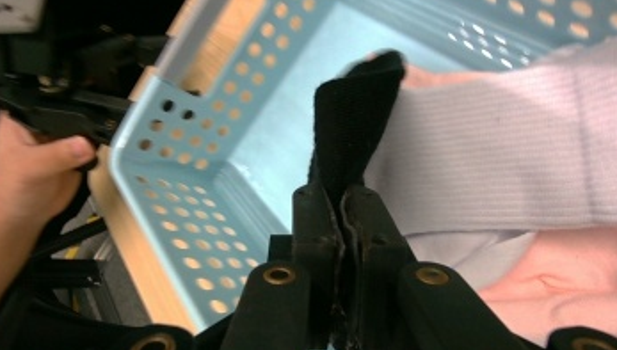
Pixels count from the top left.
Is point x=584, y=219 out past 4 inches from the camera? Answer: yes
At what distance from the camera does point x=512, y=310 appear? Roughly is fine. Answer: 7 inches
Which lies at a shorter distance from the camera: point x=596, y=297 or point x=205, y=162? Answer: point x=596, y=297
